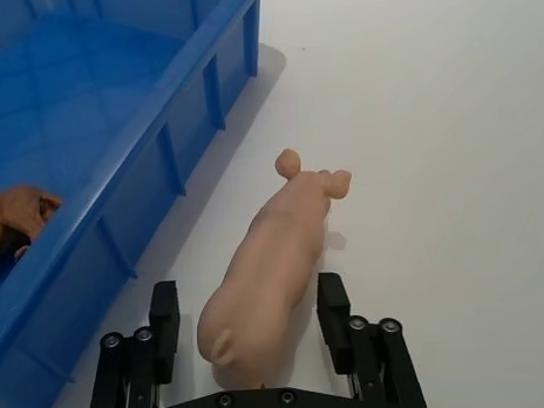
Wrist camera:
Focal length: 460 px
How far into the scene is the pig @ [274, 265], counting from the camera? Use cm. Format: JSON
=> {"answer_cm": 15}
Depth estimate for the point at [457, 47], please. Use cm. Format: JSON
=> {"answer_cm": 30}
What's the depth of the point at [320, 389] in this frame? Use cm. Format: JSON
=> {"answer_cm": 18}
Q: distance between the point at [8, 198] and the pig @ [274, 265]? Use cm. Format: JSON
=> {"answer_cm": 12}
depth of the point at [168, 284]
Use cm. Format: JSON
=> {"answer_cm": 17}
So how far away from us is the point at [192, 366] in this picture? Use cm. Format: JSON
=> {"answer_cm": 18}
